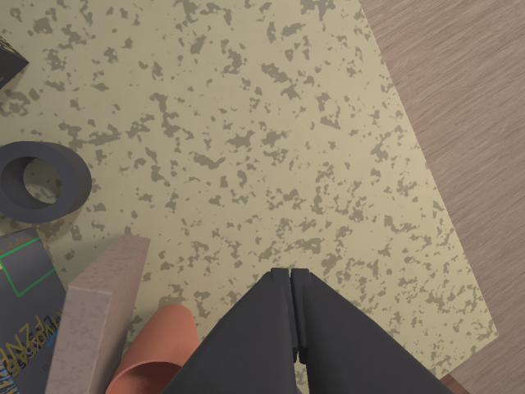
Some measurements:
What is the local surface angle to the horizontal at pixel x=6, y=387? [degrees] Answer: 1 deg
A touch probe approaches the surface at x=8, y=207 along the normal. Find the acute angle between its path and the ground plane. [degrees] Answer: 90 deg
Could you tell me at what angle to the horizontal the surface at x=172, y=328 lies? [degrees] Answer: 83 deg
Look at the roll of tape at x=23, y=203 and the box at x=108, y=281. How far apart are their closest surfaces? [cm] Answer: 3.3 centimeters
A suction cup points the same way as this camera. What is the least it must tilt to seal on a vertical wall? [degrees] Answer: 76 deg
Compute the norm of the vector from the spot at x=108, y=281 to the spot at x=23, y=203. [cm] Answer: 8.9 centimeters
